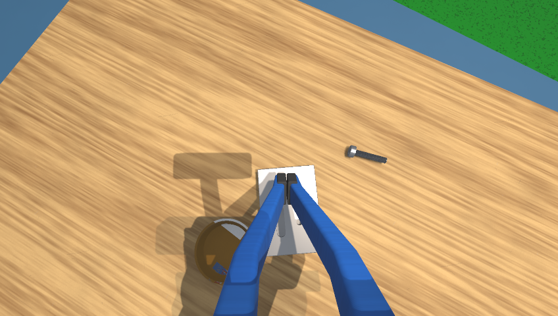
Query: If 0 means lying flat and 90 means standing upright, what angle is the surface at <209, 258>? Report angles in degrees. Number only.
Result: 0
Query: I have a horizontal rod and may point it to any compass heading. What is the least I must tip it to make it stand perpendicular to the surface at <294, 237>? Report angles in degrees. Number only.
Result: 90
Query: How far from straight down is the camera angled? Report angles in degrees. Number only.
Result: 11
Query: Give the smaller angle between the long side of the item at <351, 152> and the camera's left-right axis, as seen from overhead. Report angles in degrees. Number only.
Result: 16
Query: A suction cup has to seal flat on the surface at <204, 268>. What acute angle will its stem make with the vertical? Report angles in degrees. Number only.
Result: 59
